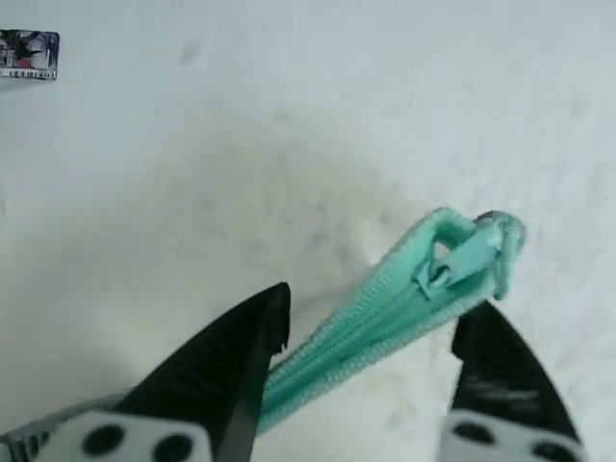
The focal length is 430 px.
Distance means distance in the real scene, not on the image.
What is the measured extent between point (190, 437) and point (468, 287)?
0.244 feet

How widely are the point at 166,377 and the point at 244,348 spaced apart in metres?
0.018

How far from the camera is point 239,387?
0.090m

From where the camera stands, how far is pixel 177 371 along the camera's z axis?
94mm

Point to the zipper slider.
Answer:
(448, 266)

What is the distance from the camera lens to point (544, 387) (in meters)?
0.090

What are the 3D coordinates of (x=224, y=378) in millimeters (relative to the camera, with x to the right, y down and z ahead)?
(-20, 31, 93)

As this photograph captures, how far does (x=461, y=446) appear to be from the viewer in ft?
0.252

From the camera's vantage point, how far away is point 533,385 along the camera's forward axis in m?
0.090

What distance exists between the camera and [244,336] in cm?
10.7

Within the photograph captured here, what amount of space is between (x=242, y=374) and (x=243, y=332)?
0.016 metres

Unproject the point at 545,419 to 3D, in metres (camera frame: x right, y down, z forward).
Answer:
(0.043, 0.036, 0.083)

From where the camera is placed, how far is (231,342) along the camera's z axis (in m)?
0.104

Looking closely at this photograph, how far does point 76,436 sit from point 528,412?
83mm

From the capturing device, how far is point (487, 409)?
0.279 ft

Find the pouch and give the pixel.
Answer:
(385, 298)

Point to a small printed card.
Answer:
(28, 54)
